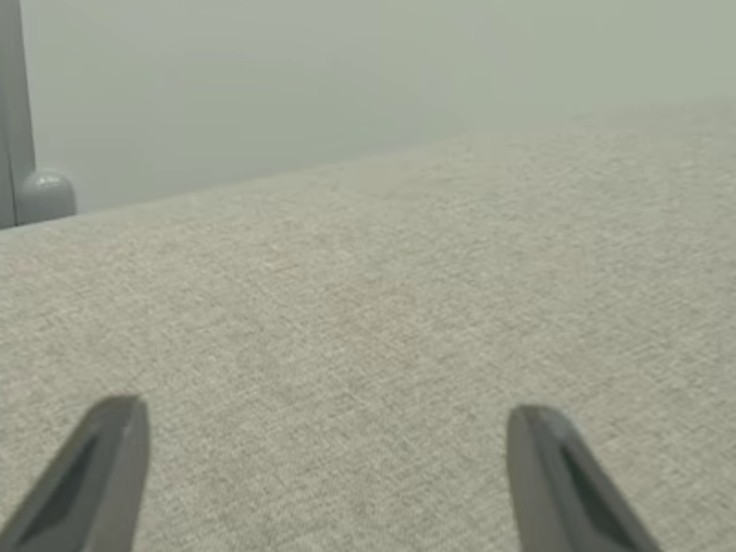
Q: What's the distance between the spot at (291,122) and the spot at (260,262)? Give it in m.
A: The estimated distance from the spot at (260,262) to the spot at (291,122) is 0.488 m.
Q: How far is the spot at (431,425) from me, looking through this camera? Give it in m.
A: The distance between the lens and the spot at (431,425) is 0.207 m.
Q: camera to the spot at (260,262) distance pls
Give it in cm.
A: Relative to the camera, the spot at (260,262) sits at a depth of 27.7 cm.
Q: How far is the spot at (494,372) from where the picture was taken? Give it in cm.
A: Measured from the camera, the spot at (494,372) is 23.0 cm away.
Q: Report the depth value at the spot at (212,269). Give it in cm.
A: The estimated depth of the spot at (212,269) from the camera is 27.0 cm.
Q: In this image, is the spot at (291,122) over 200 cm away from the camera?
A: No.
